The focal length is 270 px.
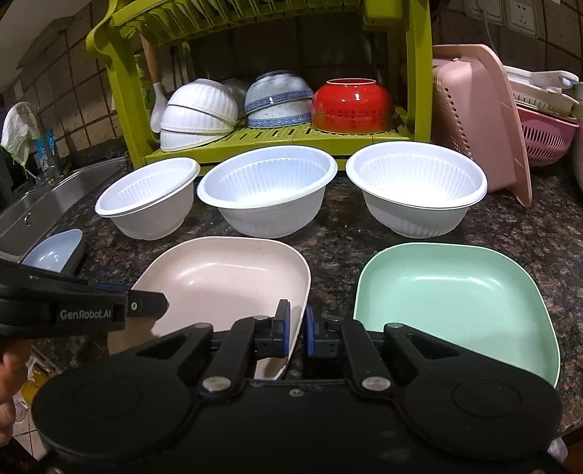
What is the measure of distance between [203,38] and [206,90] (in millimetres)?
284

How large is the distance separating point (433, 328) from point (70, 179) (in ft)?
3.29

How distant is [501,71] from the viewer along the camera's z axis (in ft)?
0.51

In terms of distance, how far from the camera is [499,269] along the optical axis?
0.16 metres

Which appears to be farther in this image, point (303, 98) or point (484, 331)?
point (303, 98)

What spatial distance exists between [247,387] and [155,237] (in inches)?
9.78

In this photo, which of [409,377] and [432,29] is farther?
[432,29]

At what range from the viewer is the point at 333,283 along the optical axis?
7.85 inches

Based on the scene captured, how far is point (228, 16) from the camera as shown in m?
0.28

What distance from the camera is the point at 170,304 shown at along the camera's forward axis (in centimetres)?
17.5

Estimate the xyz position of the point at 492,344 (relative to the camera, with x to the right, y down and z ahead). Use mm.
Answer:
(124, 67, 132)

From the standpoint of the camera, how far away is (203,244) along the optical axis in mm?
196

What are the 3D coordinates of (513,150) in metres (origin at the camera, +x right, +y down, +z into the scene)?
(0.239, -0.098, 0.219)

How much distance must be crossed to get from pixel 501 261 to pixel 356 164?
0.491 ft

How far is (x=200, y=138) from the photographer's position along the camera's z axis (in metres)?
0.35

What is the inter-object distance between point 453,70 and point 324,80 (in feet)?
1.16

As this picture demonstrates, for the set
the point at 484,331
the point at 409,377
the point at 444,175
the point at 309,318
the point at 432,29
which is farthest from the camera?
the point at 432,29

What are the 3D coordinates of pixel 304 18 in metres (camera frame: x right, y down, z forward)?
(0.013, -0.450, 0.421)

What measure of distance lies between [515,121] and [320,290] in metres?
0.25

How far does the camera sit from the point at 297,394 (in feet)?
0.18

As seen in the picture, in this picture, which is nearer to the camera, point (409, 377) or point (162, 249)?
point (409, 377)

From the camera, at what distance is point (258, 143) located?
32.4 centimetres

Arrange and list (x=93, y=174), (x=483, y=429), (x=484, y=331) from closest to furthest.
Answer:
(x=483, y=429) < (x=484, y=331) < (x=93, y=174)
